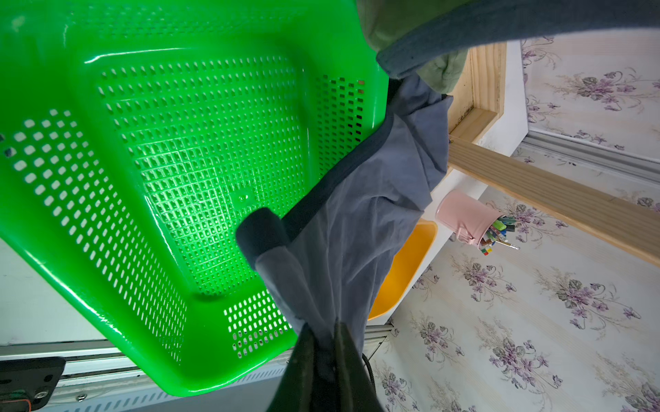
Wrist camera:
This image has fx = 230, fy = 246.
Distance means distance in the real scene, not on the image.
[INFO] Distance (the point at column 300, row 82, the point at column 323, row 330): 24.3 centimeters.
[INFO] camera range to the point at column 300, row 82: 25.8 centimeters.
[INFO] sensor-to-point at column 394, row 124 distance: 23.8 centimeters.
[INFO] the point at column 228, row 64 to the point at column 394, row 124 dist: 16.9 centimeters.
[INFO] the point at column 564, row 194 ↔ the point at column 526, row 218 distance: 48.7 centimeters.
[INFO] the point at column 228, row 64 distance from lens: 21.7 centimeters.
